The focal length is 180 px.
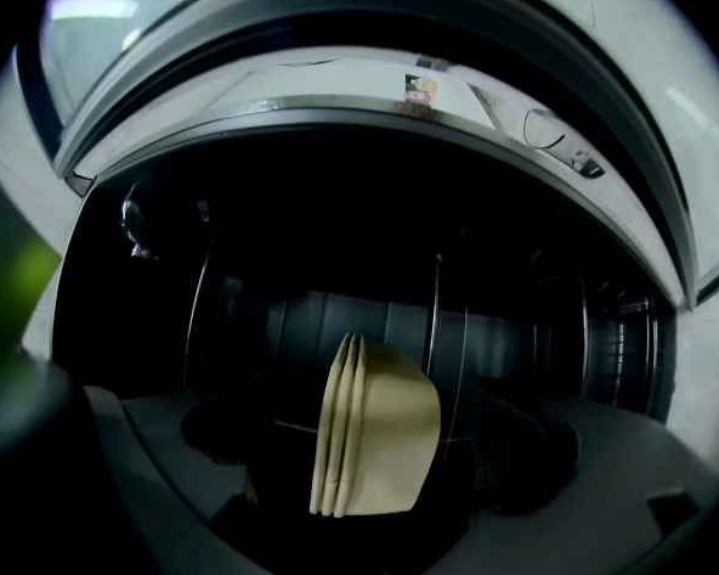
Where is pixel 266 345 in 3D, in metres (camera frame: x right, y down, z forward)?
(-0.180, 0.112, 0.324)

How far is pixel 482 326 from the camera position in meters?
0.311

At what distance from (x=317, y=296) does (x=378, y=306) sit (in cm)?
11.4

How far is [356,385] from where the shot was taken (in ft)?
0.282

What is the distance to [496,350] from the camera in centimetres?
30.4

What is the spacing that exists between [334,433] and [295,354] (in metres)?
0.275

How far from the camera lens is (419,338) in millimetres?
316

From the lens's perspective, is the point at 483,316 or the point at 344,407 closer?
the point at 344,407

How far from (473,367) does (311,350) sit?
30.9 centimetres

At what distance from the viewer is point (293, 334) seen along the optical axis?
0.326 m

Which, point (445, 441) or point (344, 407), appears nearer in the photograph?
point (344, 407)

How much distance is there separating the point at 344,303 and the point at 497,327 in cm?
31.0

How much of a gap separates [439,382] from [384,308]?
0.569ft

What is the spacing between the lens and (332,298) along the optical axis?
13.16 inches

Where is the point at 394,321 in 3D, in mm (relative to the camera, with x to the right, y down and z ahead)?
(63, 62, 324)

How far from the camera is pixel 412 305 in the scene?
324 millimetres

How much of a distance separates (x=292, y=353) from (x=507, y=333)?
0.431 metres

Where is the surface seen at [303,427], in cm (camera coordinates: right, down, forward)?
(-10.9, 26.5, 29.0)

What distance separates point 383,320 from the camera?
325 mm

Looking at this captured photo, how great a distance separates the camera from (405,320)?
0.323m
